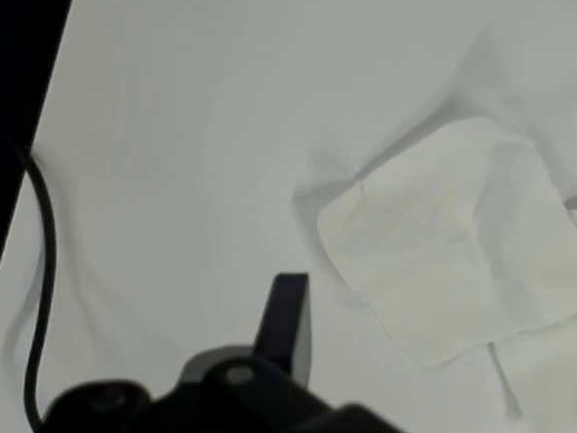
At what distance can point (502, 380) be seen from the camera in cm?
40.8

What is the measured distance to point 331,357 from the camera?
42.4 cm

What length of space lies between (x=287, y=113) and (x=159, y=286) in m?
0.128

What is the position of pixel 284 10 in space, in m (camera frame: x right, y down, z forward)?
(-0.002, -0.100, 0.359)

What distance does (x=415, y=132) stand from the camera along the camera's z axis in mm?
367

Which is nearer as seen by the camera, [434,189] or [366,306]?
[434,189]

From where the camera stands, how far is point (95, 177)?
0.411 meters

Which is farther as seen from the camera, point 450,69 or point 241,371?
point 450,69

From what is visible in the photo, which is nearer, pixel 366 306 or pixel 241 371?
pixel 241 371

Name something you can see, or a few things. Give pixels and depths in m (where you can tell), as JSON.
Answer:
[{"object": "black cable", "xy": [48, 257]}, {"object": "paper towel", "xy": [449, 247], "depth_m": 0.380}]

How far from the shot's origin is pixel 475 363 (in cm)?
40.8

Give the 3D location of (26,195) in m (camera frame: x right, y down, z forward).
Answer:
(-0.143, -0.012, 0.425)

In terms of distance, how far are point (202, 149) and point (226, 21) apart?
68 millimetres

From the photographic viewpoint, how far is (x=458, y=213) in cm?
37.2

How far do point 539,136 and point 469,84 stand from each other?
0.044 metres

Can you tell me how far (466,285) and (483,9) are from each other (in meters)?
0.144

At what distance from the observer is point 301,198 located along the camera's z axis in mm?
392

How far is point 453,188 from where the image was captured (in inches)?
14.47
